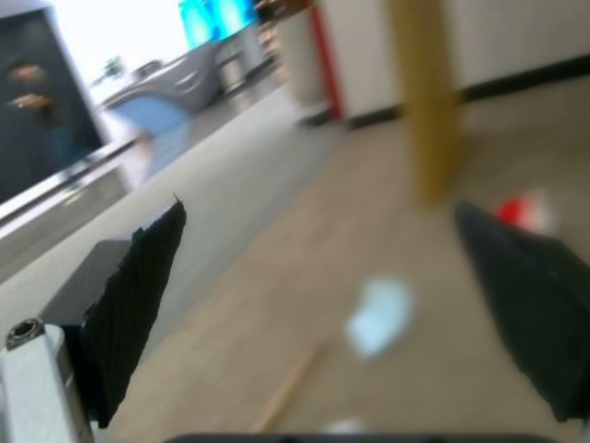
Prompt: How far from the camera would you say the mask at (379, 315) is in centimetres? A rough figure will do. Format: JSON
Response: {"value_cm": 61}

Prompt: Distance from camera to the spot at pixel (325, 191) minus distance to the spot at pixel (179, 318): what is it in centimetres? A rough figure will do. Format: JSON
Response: {"value_cm": 25}

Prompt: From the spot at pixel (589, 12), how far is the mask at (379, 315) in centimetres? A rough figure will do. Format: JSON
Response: {"value_cm": 101}

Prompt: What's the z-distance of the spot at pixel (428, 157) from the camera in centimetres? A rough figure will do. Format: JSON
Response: {"value_cm": 80}

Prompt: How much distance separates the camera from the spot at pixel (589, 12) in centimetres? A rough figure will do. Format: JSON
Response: {"value_cm": 98}

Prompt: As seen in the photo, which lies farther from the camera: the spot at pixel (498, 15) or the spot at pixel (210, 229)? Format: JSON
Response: {"value": "spot at pixel (210, 229)"}

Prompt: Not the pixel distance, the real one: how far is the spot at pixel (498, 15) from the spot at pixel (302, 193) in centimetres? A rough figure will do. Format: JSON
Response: {"value_cm": 82}

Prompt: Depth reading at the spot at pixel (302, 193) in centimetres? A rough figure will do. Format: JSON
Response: {"value_cm": 127}

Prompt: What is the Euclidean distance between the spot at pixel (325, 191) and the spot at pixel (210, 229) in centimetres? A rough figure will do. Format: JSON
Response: {"value_cm": 52}

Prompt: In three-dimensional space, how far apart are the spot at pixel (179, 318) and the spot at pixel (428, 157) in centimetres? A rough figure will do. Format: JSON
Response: {"value_cm": 74}

